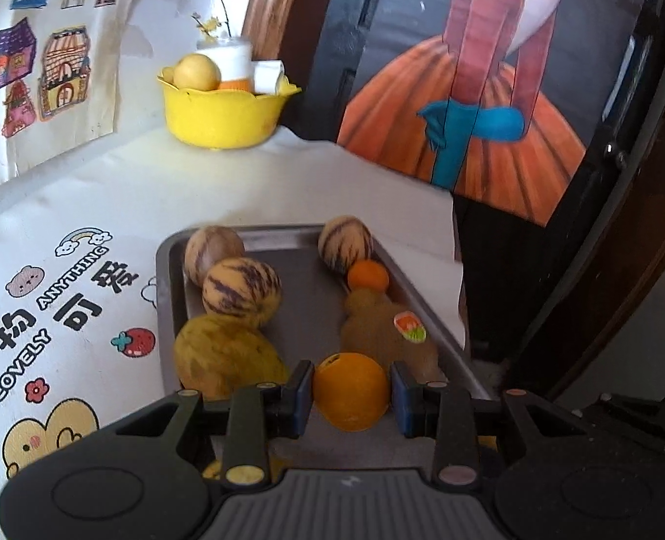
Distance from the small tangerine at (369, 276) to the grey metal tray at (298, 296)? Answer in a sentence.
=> The straight-line distance between the grey metal tray at (298, 296) and the small tangerine at (369, 276) is 2.3 inches.
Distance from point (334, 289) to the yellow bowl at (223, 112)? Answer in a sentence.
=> The straight-line distance between the yellow bowl at (223, 112) and point (334, 289) is 11.3 inches.
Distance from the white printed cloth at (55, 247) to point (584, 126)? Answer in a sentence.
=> The straight-line distance between point (584, 126) and the white printed cloth at (55, 247) is 40.3 inches.
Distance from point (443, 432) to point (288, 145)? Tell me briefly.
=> The straight-line distance between point (288, 145) and point (443, 432) is 21.9 inches.
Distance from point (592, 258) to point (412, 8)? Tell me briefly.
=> The straight-line distance between point (412, 8) and point (592, 258) is 30.3 inches.
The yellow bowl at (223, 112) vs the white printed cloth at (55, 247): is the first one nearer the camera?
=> No.
